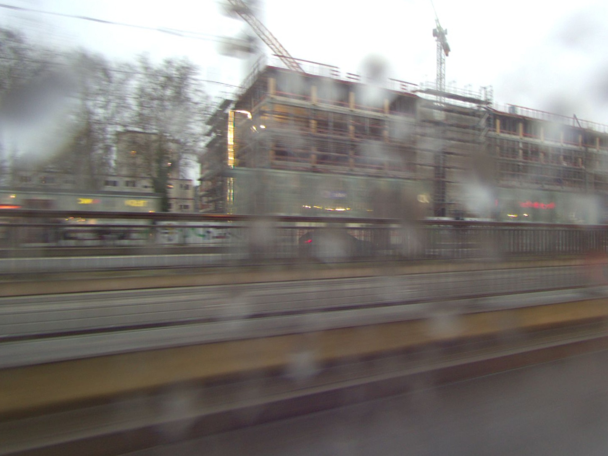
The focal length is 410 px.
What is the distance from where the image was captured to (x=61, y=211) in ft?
72.6

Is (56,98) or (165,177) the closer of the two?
(56,98)

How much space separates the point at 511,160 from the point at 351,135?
3025 centimetres

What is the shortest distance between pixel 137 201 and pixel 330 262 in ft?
50.7

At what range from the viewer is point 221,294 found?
9.25 meters

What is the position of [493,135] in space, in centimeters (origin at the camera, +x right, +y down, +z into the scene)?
(3063, -1427, 6412)

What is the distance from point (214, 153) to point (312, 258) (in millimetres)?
61109

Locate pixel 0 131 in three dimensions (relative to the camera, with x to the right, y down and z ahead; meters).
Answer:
(-34.16, -10.47, 49.99)

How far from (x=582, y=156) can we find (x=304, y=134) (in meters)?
36.8

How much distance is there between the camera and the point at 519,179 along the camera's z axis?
66351mm

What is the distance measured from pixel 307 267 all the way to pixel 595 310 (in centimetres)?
615

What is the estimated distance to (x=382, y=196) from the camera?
1421 cm

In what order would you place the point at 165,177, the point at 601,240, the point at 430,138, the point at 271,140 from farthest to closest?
the point at 430,138, the point at 271,140, the point at 165,177, the point at 601,240

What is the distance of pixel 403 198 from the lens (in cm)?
1285

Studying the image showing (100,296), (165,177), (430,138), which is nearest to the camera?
(100,296)

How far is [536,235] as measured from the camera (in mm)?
5345

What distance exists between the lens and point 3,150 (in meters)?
44.7

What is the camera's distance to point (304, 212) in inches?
509

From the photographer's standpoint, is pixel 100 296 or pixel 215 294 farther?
pixel 215 294

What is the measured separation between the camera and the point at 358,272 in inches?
420

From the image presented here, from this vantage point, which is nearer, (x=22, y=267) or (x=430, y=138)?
(x=22, y=267)

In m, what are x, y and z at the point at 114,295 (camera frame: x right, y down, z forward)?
(-3.67, 1.27, 8.47)

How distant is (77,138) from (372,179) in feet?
109
